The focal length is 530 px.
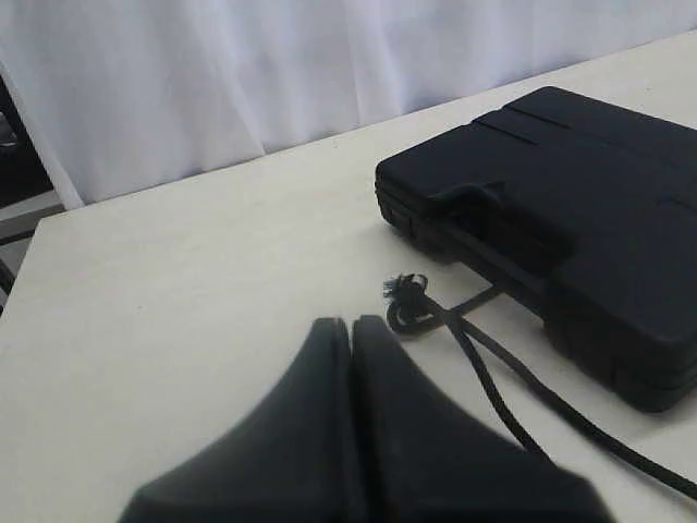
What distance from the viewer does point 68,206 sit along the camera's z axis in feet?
2.125

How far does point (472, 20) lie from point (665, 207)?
0.413 metres

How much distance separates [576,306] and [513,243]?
87 millimetres

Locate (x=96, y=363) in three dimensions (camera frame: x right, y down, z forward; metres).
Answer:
(-0.191, 0.096, 0.413)

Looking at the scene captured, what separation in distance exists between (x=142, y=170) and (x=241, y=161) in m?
0.118

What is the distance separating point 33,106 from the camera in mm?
577

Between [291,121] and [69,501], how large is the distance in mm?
478

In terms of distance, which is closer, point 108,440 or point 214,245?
point 108,440

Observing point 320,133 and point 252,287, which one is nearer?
point 252,287

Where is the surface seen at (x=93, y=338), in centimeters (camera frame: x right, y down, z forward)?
(-20.5, 8.2, 43.8)

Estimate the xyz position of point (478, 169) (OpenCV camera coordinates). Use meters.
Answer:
(0.105, -0.054, 0.428)

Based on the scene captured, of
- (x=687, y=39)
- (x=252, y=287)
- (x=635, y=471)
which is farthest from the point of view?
(x=687, y=39)

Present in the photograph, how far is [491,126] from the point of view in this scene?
1.583 ft

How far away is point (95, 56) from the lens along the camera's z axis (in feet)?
1.868

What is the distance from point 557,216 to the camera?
0.360 meters

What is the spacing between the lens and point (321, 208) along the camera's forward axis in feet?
1.790

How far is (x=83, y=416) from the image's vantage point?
370 mm

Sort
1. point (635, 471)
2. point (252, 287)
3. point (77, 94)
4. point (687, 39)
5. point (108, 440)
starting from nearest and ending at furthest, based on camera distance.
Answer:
1. point (635, 471)
2. point (108, 440)
3. point (252, 287)
4. point (77, 94)
5. point (687, 39)

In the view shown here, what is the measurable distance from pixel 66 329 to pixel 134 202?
0.220m

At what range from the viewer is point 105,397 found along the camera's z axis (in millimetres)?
381

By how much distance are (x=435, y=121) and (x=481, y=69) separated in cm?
10.9

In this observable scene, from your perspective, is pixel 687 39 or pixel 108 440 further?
pixel 687 39

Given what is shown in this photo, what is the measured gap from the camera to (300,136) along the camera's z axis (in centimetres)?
69.1
